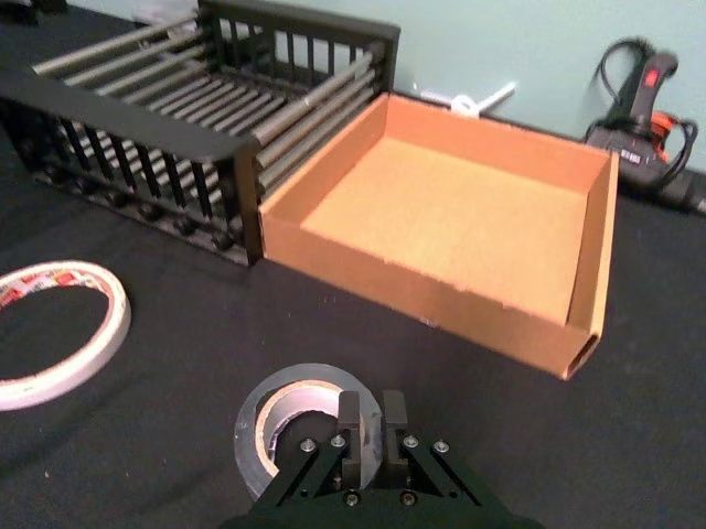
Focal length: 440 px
camera to the silver tape at (300,424) distance pls
205 millimetres
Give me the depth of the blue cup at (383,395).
No blue cup in view, so I can't say.
What depth does the camera see point (214,97) at?
445 millimetres
